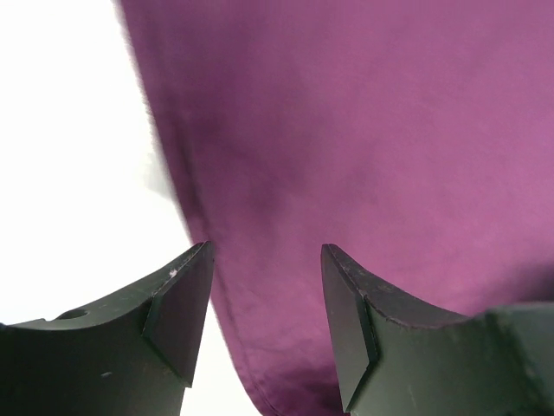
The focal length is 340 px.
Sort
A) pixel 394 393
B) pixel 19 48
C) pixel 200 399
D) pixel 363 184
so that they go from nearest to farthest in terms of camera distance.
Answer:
pixel 394 393
pixel 19 48
pixel 363 184
pixel 200 399

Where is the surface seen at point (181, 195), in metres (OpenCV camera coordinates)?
(-0.046, -0.008, 0.159)

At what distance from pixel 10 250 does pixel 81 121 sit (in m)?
0.076

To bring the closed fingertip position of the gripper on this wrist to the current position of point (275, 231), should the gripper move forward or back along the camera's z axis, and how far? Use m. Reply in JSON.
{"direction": "forward", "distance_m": 0.030}

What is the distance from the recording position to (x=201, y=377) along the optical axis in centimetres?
23.1

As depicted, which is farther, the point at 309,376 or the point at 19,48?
the point at 309,376

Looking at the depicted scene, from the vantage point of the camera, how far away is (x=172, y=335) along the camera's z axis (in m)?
0.098

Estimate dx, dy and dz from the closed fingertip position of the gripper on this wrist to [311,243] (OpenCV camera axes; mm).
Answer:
(23, 0, 38)

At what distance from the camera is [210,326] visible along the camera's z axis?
0.676 ft

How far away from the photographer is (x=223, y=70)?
134 millimetres

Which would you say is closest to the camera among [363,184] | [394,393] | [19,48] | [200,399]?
[394,393]

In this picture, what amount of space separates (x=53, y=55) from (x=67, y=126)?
2.6cm

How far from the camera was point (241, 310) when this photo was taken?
204 millimetres

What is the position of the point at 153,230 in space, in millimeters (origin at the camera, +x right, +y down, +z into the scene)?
(-62, 8, 166)

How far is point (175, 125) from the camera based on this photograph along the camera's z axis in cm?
14.1

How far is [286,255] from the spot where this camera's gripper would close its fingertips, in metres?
0.041

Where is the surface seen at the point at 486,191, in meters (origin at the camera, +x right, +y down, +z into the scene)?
(0.117, -0.012, 0.190)

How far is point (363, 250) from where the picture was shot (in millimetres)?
197

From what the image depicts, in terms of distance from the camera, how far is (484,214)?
19.8 centimetres

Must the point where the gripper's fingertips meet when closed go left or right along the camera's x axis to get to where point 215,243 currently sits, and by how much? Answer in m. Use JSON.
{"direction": "left", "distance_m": 0.028}

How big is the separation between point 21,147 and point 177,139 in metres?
0.062

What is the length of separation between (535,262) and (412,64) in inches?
6.86

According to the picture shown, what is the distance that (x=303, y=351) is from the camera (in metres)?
0.235

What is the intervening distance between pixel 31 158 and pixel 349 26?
140 mm

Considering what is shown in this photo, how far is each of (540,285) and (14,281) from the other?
13.07 inches

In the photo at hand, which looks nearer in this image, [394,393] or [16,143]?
[394,393]
